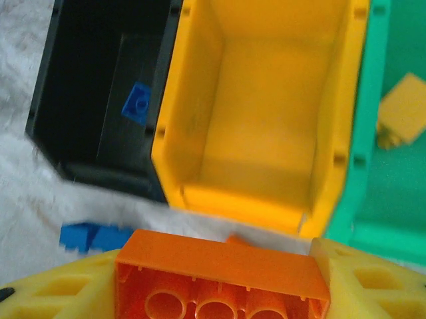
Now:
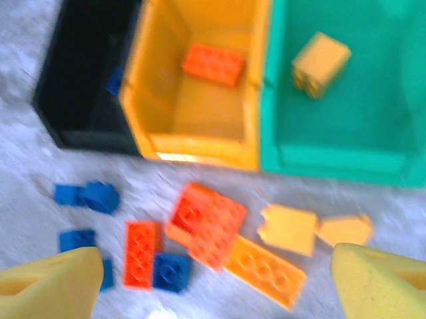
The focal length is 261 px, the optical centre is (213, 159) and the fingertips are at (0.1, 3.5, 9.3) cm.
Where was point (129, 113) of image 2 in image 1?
[160, 166]
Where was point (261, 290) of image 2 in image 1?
out of view
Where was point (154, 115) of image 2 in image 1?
[186, 160]
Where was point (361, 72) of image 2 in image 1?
out of view
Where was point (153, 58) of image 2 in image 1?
[189, 89]
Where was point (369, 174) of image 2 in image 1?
out of view
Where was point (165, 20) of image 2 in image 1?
[204, 35]
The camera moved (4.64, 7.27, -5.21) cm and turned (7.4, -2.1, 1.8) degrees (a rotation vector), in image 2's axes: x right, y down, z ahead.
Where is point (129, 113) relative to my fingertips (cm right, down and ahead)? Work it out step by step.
Match in image 1: (160, 166)
Lens distortion: small
Corrected for the turn = (160, 166) rotated by (-7.4, 2.1, -1.8) degrees = (170, 201)
Shift in y = 201 − 113 = 88 px
Pixels from centre = 201 − 159 = 42 px
Depth = (focal length × move down − pixels from centre × move ahead) ÷ shift = (261 × 7.27 − 42 × (-5.21)) ÷ 88 = (1897.47 − (-218.82)) ÷ 88 = 2116.29 ÷ 88 = 24.0 cm
Right of the camera = (x − centre x) × depth ÷ focal length = (129 − 213) × 24.0 ÷ 261 = -7.7 cm
Down from the camera = (y − centre y) × depth ÷ focal length = (113 − 159) × 24.0 ÷ 261 = -4.2 cm
From the fingertips = (right, down, depth) − fingertips = (-7.7, -4.2, 24.0) − (0.1, 3.5, 9.3) = (-7.8, -7.7, 14.7) cm
If I closed now, would that point be between the fingertips? no
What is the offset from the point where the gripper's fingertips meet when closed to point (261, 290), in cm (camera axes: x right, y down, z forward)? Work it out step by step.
Match in image 1: out of view, so can't triangulate
Depth by eye ≈ 21.4 cm
Right of the camera = (x − centre x) × depth ÷ focal length = (261 − 213) × 21.4 ÷ 261 = 3.9 cm
Down from the camera = (y − centre y) × depth ÷ focal length = (290 − 159) × 21.4 ÷ 261 = 10.7 cm
From the fingertips = (right, down, depth) − fingertips = (3.9, 10.7, 21.4) − (0.1, 3.5, 9.3) = (3.8, 7.2, 12.1) cm
If I closed now, would that point be between the fingertips? no
